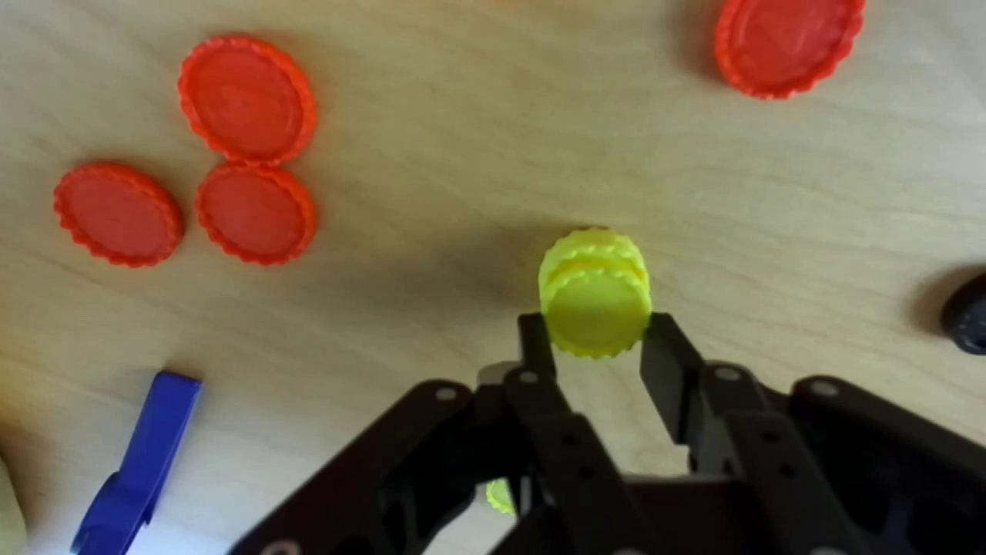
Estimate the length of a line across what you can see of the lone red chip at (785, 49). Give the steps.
Actual size: about 3.1 cm
Opposite edges: (713, 49), (851, 49)
Size in pixels = 851 - 713 = 138 px
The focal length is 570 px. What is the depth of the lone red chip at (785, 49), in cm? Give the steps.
Depth = focal length * actual size / size in pixels = 570 * 3.1 / 138 = 12.8 cm
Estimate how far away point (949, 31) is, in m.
0.133
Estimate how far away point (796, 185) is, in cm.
15.8
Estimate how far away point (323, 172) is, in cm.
15.8
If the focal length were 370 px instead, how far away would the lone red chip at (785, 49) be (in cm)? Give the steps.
Depth = focal length * actual size / size in pixels = 370 * 3.1 / 138 = 8.3 cm
